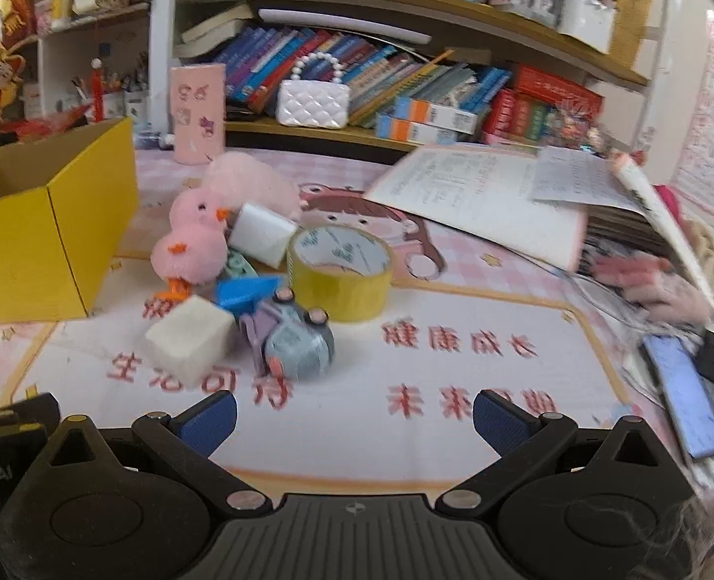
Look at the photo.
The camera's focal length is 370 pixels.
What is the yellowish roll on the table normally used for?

Sealing or sticking things together

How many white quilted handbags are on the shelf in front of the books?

One

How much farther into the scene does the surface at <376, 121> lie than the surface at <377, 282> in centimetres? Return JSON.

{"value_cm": 36.0}

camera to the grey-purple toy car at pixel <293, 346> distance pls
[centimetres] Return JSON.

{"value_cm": 21.6}

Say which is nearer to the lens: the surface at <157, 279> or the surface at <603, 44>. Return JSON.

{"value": "surface at <157, 279>"}

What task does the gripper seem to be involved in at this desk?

Picking up or sorting small objects

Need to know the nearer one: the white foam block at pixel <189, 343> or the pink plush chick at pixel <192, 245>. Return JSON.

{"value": "white foam block"}

